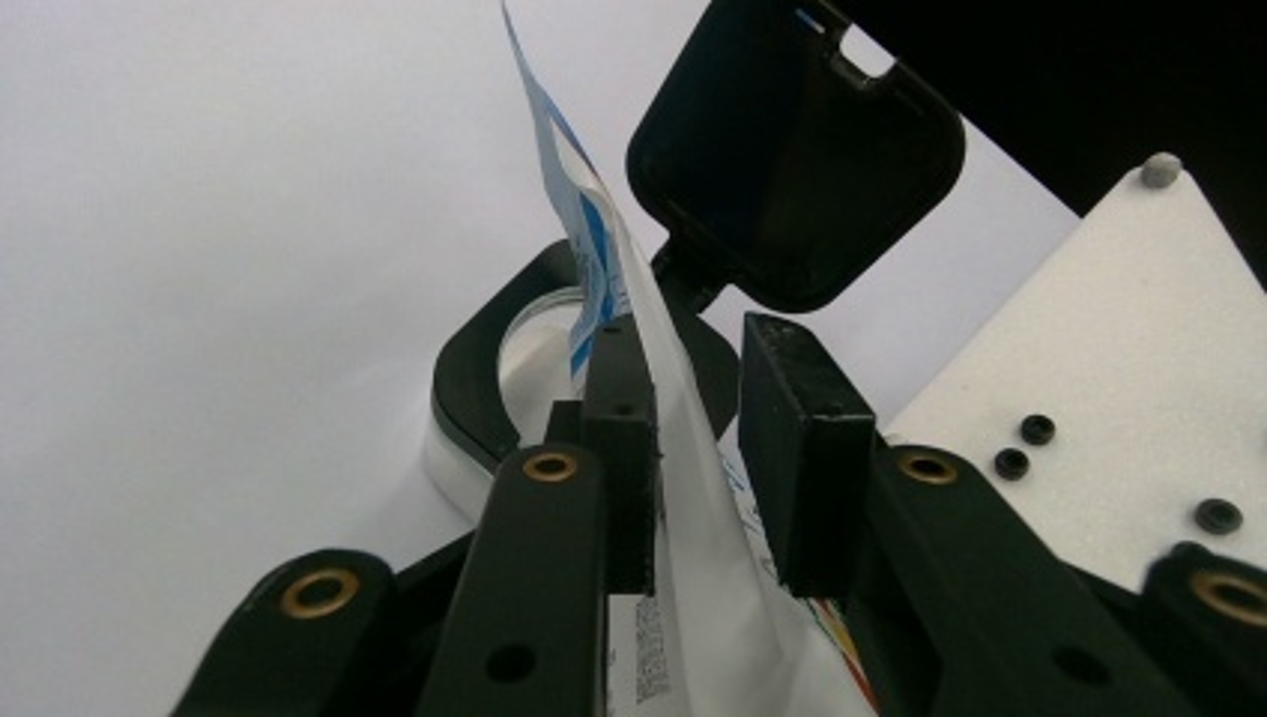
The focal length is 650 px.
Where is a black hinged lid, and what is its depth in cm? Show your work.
Location: (793, 156)
Endpoints: (668, 79), (877, 256)
Apparent span = sqrt((877 - 668)^2 + (256 - 79)^2) = 274 px
Physical span ≈ 7.2 cm
Depth = focal length * physical span / apparent span = 650 * 7.2 / 274 = 17.1 cm
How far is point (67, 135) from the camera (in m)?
0.240
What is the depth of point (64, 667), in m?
0.180
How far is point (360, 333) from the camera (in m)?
0.245
